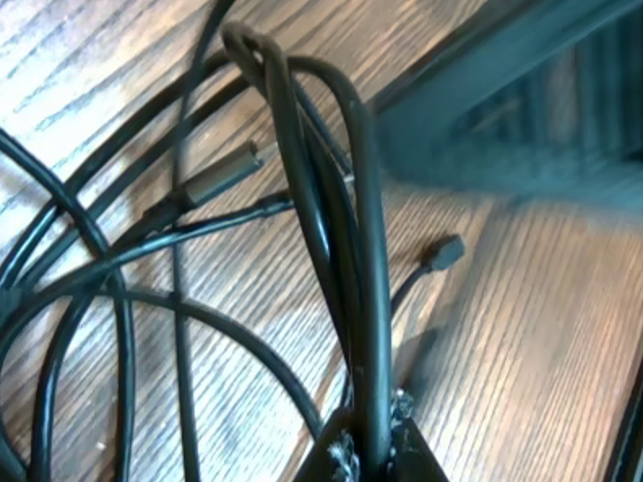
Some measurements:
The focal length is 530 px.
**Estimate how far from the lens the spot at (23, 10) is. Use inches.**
It's roughly 6.9 in from the lens.

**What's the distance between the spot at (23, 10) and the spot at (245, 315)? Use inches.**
4.8 in or so.

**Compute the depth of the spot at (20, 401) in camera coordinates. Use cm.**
Depth: 16.8 cm.

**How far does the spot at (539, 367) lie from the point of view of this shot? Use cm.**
About 30.0 cm from the camera.

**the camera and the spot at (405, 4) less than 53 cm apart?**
yes

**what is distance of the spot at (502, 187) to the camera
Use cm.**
The camera is 10.1 cm from the spot at (502, 187).

